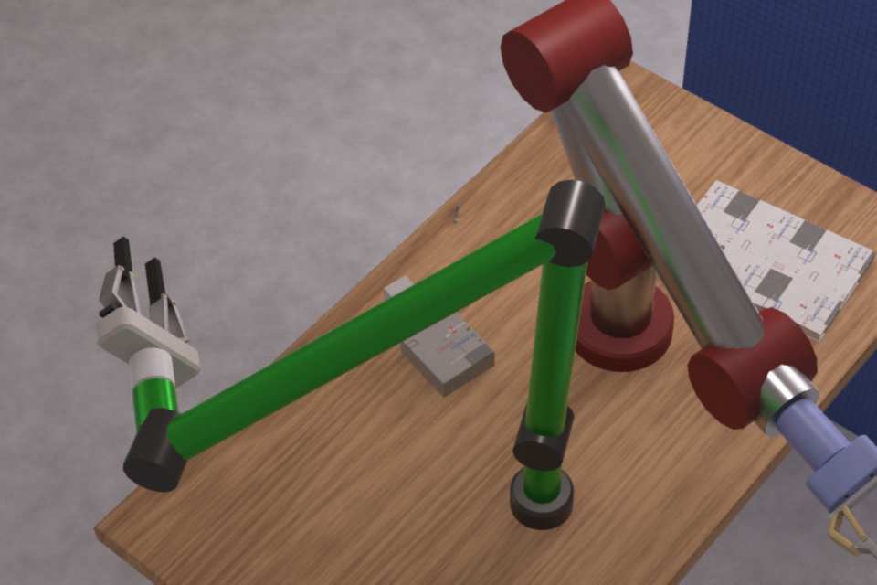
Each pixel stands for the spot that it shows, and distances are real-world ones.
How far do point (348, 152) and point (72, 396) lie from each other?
28.87 inches

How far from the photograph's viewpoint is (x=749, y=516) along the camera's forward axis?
297.2 cm

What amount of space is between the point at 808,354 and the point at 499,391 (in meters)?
0.370

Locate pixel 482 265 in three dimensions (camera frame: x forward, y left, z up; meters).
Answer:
(1.639, -0.040, 0.024)

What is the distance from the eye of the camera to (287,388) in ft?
5.458

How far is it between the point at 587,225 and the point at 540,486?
440 mm

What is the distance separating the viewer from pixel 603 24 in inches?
75.33

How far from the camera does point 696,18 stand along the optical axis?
2.667 meters

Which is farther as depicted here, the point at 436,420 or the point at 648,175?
the point at 436,420

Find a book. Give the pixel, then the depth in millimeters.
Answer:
(785, 258), 2227 millimeters

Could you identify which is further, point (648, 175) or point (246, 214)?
point (246, 214)

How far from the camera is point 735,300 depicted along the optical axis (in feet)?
6.444

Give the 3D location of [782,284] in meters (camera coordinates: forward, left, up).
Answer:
(2.201, -0.418, 0.009)

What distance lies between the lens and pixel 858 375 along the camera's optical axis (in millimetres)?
2956

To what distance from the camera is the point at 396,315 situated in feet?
5.410

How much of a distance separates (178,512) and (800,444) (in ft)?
2.276

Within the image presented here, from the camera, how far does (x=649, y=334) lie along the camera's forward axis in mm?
2137

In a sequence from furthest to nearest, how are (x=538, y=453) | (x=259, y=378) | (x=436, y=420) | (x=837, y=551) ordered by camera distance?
(x=837, y=551) → (x=436, y=420) → (x=538, y=453) → (x=259, y=378)
